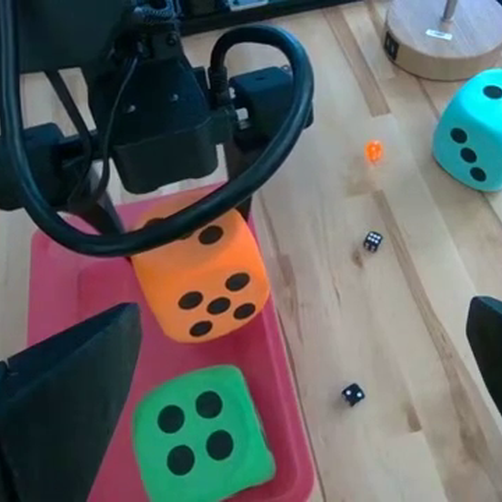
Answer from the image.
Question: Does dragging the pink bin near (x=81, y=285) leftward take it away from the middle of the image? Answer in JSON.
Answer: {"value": "yes"}

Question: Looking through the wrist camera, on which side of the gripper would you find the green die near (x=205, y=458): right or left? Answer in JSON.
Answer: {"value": "left"}

